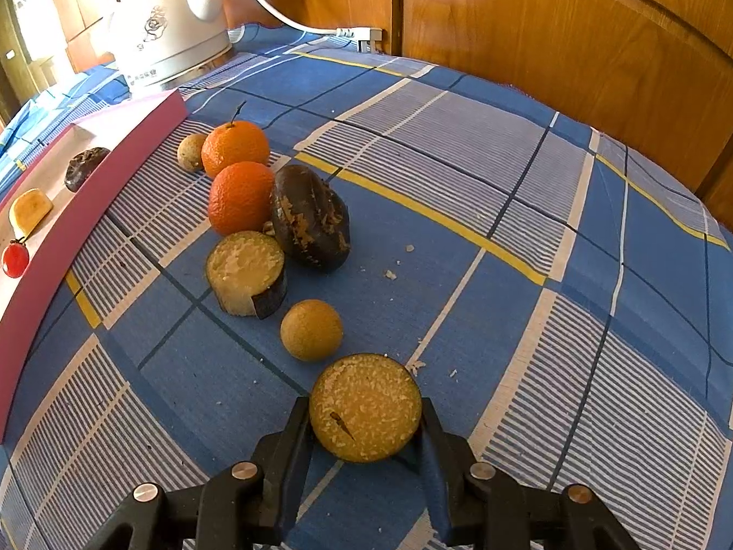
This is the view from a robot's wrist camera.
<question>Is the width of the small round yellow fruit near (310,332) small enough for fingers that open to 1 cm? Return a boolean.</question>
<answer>false</answer>
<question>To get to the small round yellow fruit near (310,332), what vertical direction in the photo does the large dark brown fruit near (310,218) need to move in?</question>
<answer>down</answer>
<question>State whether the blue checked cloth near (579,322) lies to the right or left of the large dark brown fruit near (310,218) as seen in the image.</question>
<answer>right</answer>
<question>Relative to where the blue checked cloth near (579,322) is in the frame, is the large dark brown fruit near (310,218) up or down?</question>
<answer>up</answer>
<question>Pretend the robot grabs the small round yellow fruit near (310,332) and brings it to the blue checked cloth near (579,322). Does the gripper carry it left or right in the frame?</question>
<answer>right</answer>
